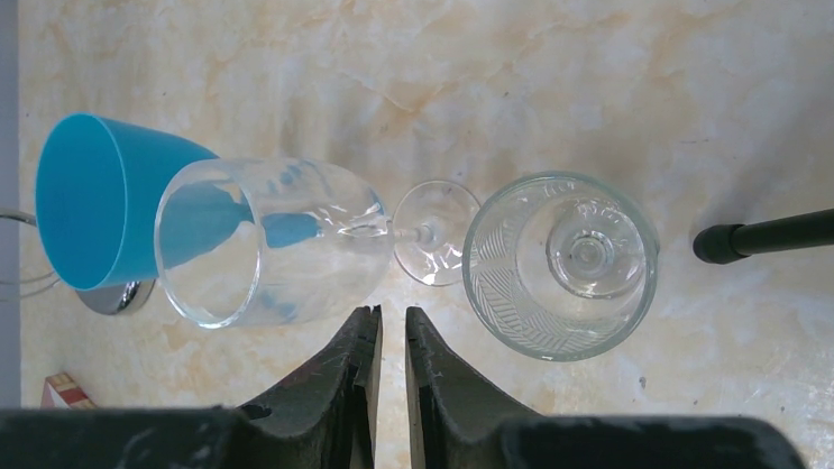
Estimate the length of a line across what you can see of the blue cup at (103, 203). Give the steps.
Real size ≈ 8.8 cm
Edge pixels: (64, 280), (142, 127)
Apparent size = √((142 - 64)² + (280 - 127)²) = 172 px
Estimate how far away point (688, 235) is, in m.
0.247
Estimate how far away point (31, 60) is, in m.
0.579
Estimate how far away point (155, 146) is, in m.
0.234
